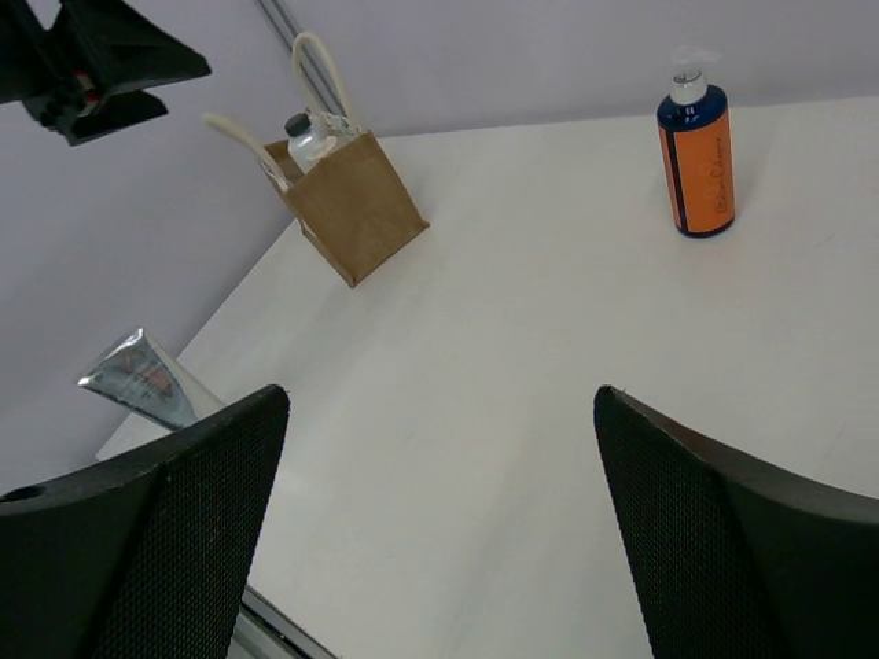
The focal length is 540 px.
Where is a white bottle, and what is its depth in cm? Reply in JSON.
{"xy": [309, 143], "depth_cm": 70.4}
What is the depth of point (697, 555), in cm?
8.7
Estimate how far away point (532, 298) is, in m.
0.57
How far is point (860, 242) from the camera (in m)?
0.45
